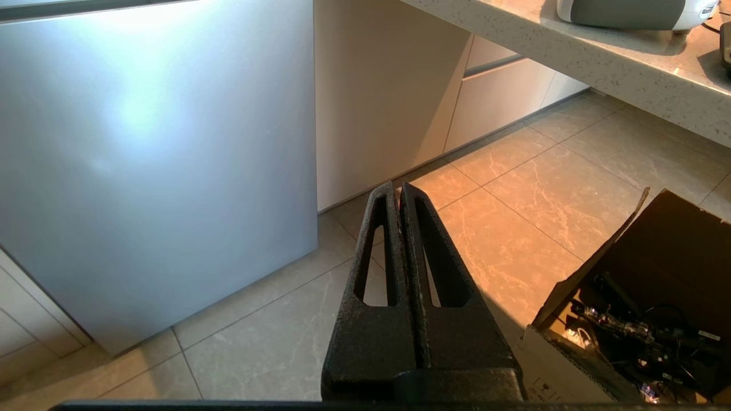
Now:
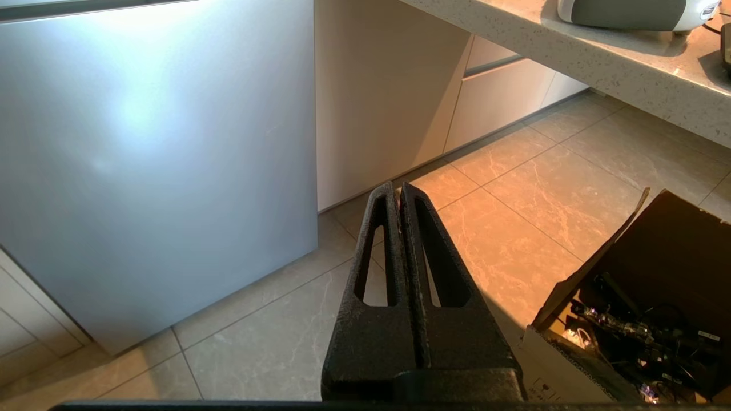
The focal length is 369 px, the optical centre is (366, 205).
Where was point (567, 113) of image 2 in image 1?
[567, 113]
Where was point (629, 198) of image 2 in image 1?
[629, 198]
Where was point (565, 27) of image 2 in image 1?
[564, 27]
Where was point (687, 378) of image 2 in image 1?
[687, 378]
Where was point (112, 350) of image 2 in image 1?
[112, 350]
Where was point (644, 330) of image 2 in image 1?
[644, 329]
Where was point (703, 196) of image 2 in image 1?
[704, 196]
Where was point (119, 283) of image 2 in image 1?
[119, 284]
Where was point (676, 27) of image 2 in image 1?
[675, 26]
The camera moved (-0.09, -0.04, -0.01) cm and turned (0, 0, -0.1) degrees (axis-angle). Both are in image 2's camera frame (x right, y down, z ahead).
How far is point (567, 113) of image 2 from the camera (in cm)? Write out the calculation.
In image 1: (567, 113)
Lens distortion: small
Corrected for the turn = (567, 113) rotated by (0, 0, 0.1) degrees = (567, 113)
Parallax in x = 567 - 567 = 0 px, too small to triangulate
Estimated depth: about 194.3 cm
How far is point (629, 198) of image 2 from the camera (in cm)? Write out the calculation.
In image 1: (629, 198)
Lens distortion: small
Corrected for the turn = (629, 198) rotated by (0, 0, 0.1) degrees = (629, 198)
Parallax in x = 629 - 629 = 0 px, too small to triangulate
Estimated depth: about 147.9 cm
